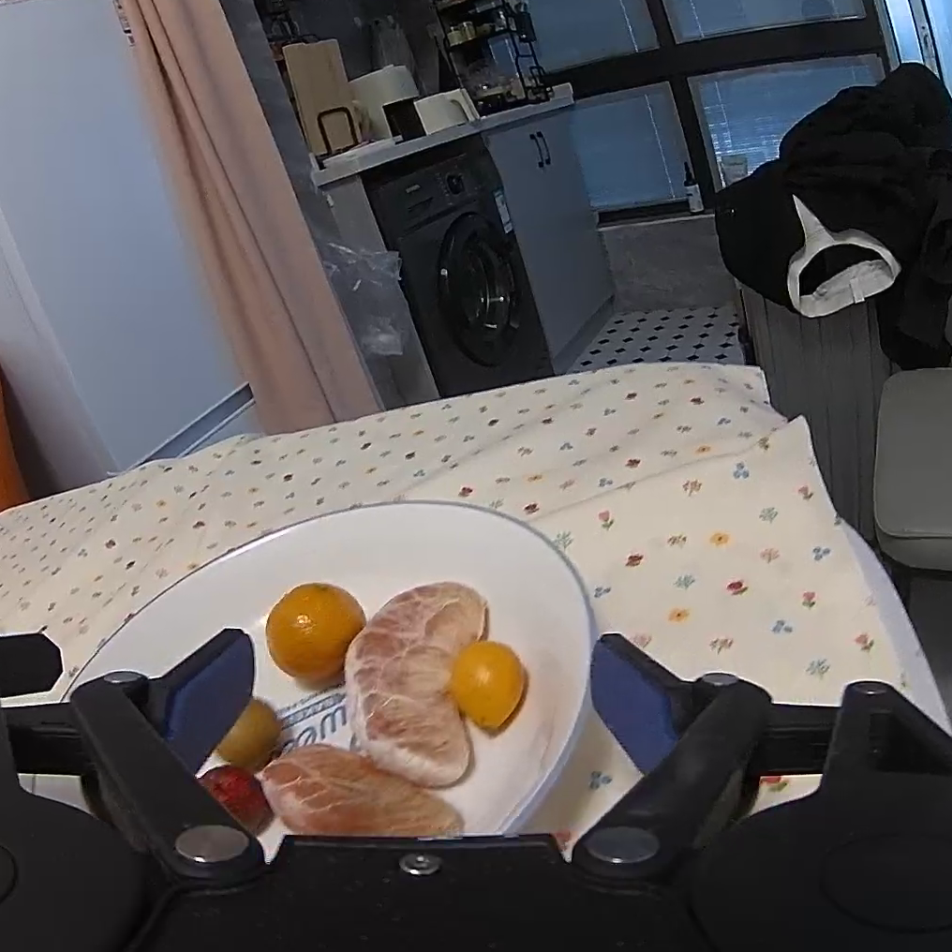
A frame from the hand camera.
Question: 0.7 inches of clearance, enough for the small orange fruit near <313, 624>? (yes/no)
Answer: No.

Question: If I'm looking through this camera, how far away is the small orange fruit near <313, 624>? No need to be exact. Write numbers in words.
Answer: Ten inches.

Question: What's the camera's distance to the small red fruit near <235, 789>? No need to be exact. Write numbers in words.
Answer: Eight inches.

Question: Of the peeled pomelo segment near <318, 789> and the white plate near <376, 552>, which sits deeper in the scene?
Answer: The white plate.

